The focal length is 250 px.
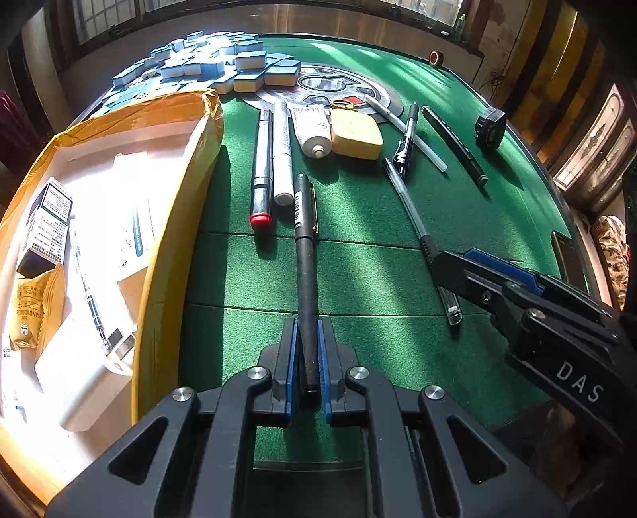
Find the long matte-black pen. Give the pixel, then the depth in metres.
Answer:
(306, 256), 0.137 metres

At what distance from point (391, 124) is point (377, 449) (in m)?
0.289

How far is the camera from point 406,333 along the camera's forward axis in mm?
134

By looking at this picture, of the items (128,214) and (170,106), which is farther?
(170,106)

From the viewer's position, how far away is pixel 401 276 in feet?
0.492

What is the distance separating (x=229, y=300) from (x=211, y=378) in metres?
0.046

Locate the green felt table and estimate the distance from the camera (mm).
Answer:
(498, 206), 198 mm

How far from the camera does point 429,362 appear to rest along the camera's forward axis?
127 mm

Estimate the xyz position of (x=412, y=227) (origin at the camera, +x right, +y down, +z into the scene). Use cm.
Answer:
(7.6, -2.9, 16.9)

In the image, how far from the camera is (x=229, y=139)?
198 mm

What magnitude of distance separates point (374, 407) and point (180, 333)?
11.0 cm

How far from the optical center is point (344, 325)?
0.133 meters

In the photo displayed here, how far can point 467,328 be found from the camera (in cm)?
13.7

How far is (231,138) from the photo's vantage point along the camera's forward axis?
199 millimetres

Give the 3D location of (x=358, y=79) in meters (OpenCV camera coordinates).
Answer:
(0.075, -0.292, 0.296)

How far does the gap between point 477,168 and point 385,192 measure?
127 millimetres

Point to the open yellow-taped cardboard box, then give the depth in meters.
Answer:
(175,206), 0.096 meters

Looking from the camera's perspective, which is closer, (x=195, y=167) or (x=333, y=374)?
(x=333, y=374)

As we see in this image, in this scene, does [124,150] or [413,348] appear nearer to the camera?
[413,348]

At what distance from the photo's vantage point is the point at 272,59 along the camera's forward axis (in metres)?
0.269
